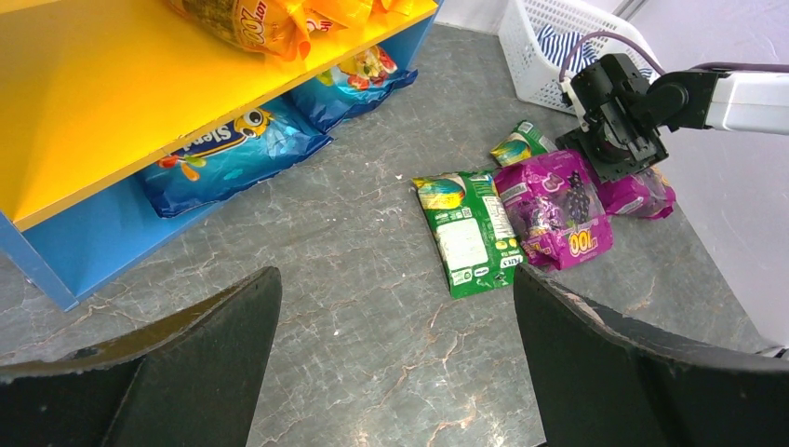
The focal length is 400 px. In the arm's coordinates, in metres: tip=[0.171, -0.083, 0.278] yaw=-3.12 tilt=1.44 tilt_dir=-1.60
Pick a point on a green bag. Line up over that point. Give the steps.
Green bag: at (480, 250)
Where the gripper would land: (288, 391)
Error right in the image ≈ 0.212 m
Error up in the image ≈ 0.173 m
Image right, in the arm's axes = (cos(yaw), sin(yaw)) = (cos(-3.12), sin(-3.12)) = (-1.000, -0.022)
Image up, in the arm's axes = (-sin(yaw), cos(yaw)) = (0.022, -1.000)
Move = error right · image right + error up · image up = 0.212 · (-1.000, -0.022) + 0.173 · (0.022, -1.000) = (-0.208, -0.178) m
Target = tip + move = (0.171, -0.083) + (-0.208, -0.178) = (-0.037, -0.261) m
Distance to move = √((-0.208)² + (-0.178)²) = 0.274 m
Lined up before moving (within 0.02 m)? 0.274 ≥ 0.02, so no
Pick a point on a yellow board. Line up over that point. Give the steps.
Yellow board: at (124, 83)
Where the gripper would land: (288, 391)
Error right in the image ≈ -0.163 m
Error up in the image ≈ 0.180 m
Image right, in the arm's axes = (cos(yaw), sin(yaw)) = (cos(-3.12), sin(-3.12)) = (-1.000, -0.022)
Image up, in the arm's axes = (-sin(yaw), cos(yaw)) = (0.022, -1.000)
Move = error right · image right + error up · image up = -0.163 · (-1.000, -0.022) + 0.180 · (0.022, -1.000) = (0.167, -0.176) m
Target = tip + move = (0.171, -0.083) + (0.167, -0.176) = (0.338, -0.259) m
Distance to move = √(0.167² + (-0.176)²) = 0.243 m
Lined up before moving (within 0.02 m)? 0.243 ≥ 0.02, so no
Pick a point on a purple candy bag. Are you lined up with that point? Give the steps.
Purple candy bag: at (546, 186)
Where the gripper would land: (288, 391)
Error right in the image ≈ 0.288 m
Error up in the image ≈ 0.254 m
Image right, in the arm's axes = (cos(yaw), sin(yaw)) = (cos(-3.12), sin(-3.12)) = (-1.000, -0.022)
Image up, in the arm's axes = (-sin(yaw), cos(yaw)) = (0.022, -1.000)
Move = error right · image right + error up · image up = 0.288 · (-1.000, -0.022) + 0.254 · (0.022, -1.000) = (-0.282, -0.260) m
Target = tip + move = (0.171, -0.083) + (-0.282, -0.260) = (-0.111, -0.343) m
Distance to move = √((-0.282)² + (-0.260)²) = 0.384 m
Lined up (within 0.02 m)? 0.384 ≥ 0.02, so no
